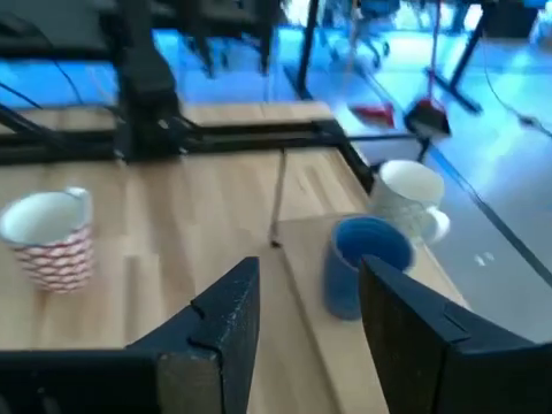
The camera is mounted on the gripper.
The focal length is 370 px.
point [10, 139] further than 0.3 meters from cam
yes
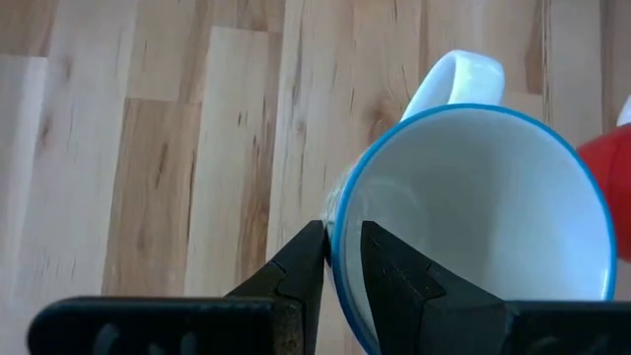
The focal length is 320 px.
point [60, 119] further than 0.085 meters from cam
yes
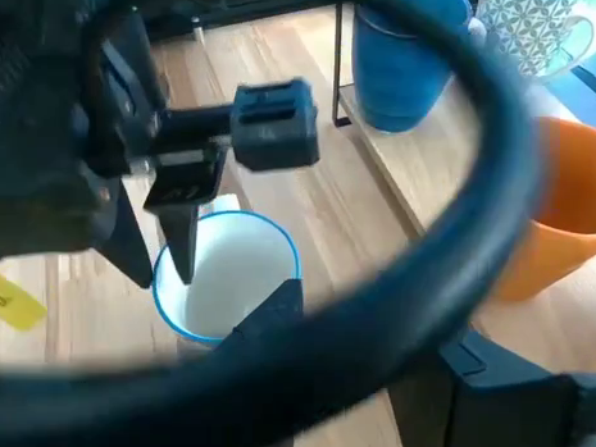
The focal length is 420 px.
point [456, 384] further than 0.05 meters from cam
yes
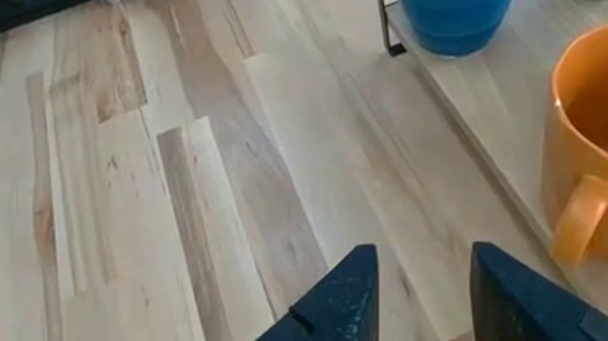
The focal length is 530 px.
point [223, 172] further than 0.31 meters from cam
yes
